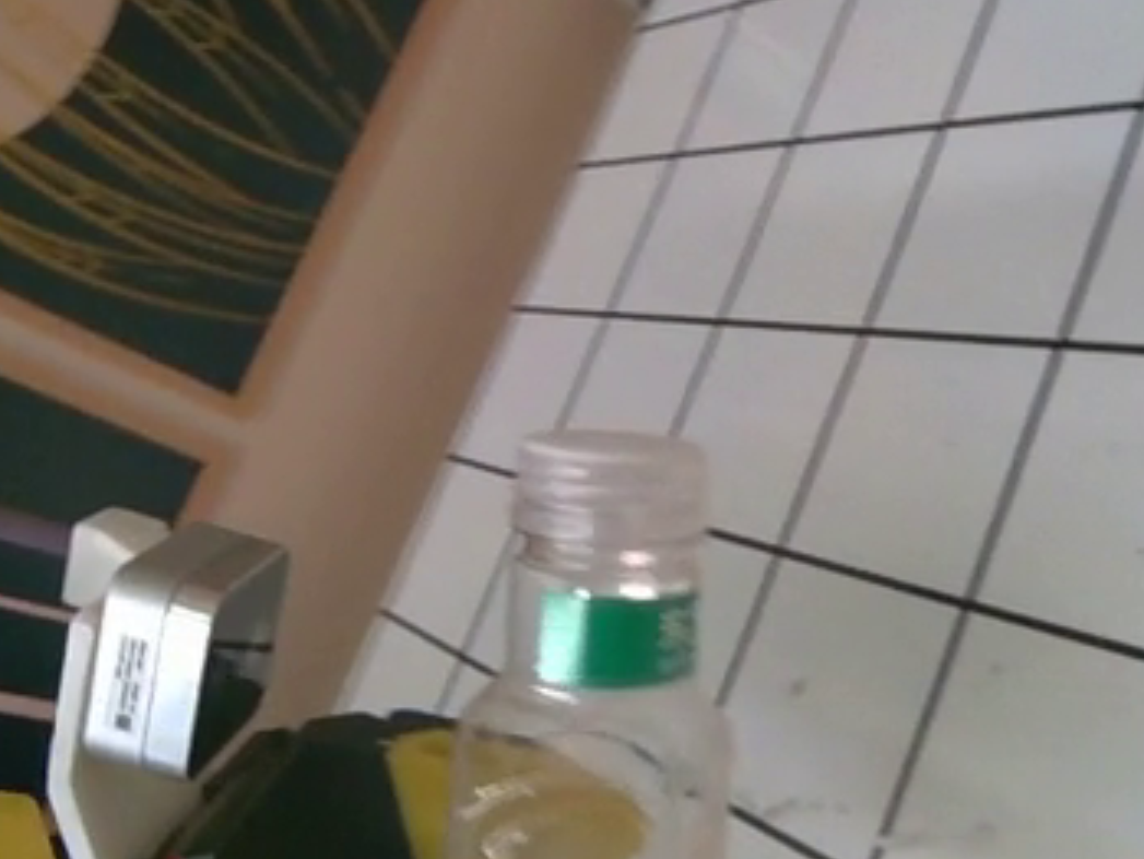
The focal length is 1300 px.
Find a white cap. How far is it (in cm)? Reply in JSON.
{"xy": [594, 486], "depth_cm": 25.8}
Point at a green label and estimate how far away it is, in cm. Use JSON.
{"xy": [594, 640], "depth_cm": 25.7}
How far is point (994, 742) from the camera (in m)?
0.418
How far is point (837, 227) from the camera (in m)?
0.593
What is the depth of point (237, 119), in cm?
78.6
